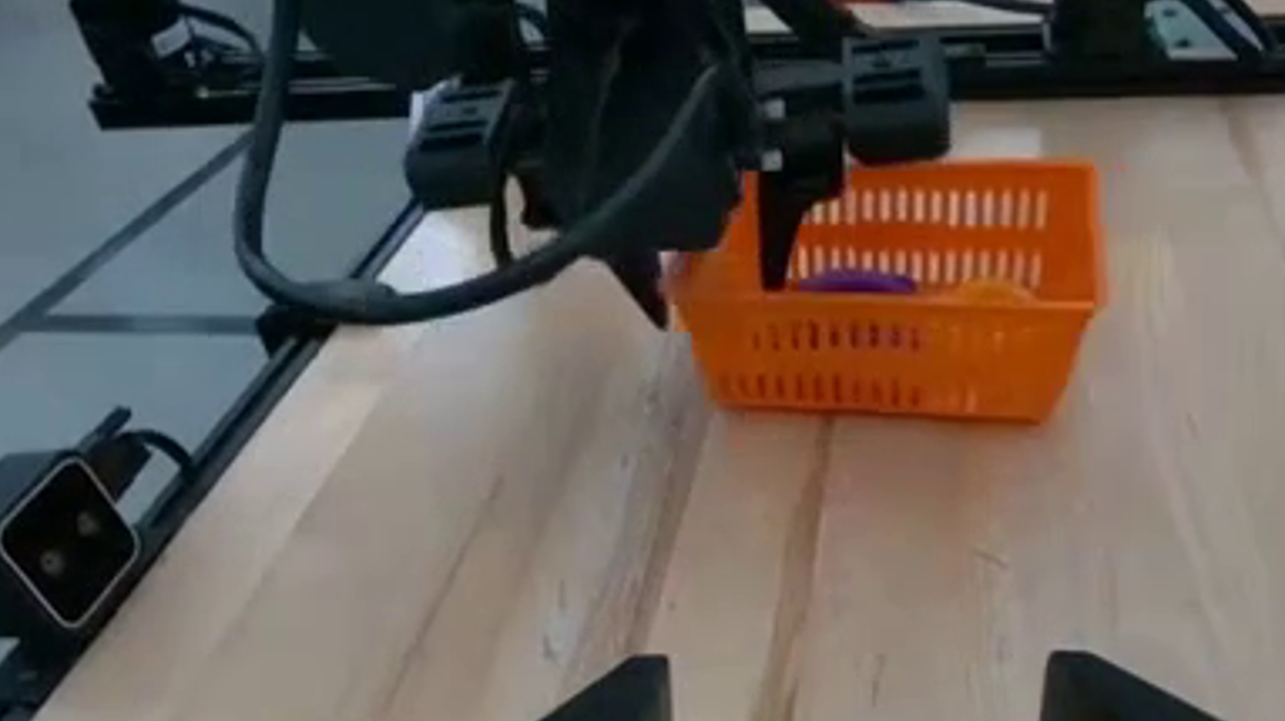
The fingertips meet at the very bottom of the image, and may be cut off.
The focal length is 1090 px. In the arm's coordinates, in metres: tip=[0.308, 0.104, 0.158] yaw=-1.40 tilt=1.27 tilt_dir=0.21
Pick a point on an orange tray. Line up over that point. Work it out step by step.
Orange tray: at (941, 353)
Where the gripper would land: below the picture
Offset right in the picture ≈ 0.041 m
Offset up in the picture ≈ 0.254 m
Picture right, in the arm's axes = (cos(yaw), sin(yaw)) = (cos(-1.40), sin(-1.40)) = (0.170, -0.985)
Picture up, in the arm's axes = (-sin(yaw), cos(yaw)) = (0.985, 0.170)
Move = offset right * picture right + offset up * picture up = 0.041 * (0.170, -0.985) + 0.254 * (0.985, 0.170) = (0.257, 0.003) m
Target = tip + move = (0.308, 0.104) + (0.257, 0.003) = (0.565, 0.107) m
Length of the move = sqrt(0.257^2 + 0.003^2) = 0.257 m
Lined up before the move (within 0.02 m)? 0.257 >= 0.02, so no
